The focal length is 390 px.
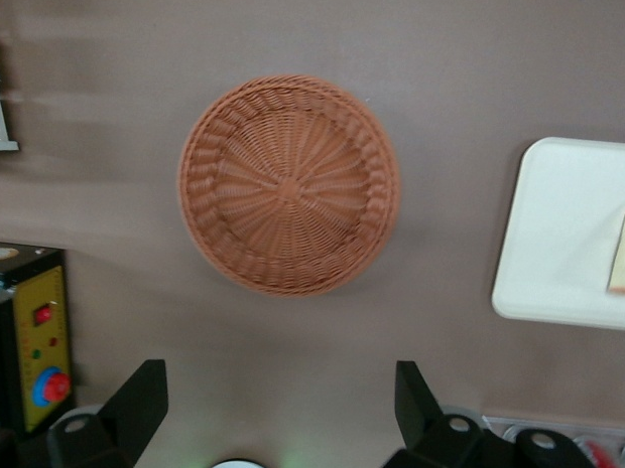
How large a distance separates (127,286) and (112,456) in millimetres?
596

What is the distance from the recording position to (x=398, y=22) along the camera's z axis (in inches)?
20.26

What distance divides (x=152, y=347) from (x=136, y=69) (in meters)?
0.432

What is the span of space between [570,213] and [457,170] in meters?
0.176

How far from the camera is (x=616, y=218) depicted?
0.556m

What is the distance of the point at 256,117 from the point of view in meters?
0.535

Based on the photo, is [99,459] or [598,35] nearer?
[99,459]

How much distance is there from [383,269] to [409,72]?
0.280m

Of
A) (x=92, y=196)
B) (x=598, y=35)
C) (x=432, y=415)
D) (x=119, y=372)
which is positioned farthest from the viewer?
(x=119, y=372)

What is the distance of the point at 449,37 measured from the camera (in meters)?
0.516

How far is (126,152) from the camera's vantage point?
57.3 centimetres

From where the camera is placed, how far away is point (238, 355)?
2.113 ft

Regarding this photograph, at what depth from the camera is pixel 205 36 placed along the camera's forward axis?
0.531m

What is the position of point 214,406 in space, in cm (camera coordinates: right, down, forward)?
(-17.0, 29.9, 66.9)

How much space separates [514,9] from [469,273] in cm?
35.9

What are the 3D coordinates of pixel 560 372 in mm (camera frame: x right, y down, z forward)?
(400, 224, 620)

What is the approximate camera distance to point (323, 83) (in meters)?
0.480

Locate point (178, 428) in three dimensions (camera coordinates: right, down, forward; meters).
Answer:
(-0.237, 0.345, 0.684)

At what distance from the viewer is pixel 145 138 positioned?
0.567m

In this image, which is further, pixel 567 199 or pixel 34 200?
pixel 34 200

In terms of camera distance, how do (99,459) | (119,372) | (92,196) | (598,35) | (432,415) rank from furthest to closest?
(119,372) → (92,196) → (598,35) → (432,415) → (99,459)

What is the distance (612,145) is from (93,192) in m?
0.747

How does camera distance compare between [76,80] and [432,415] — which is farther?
[76,80]
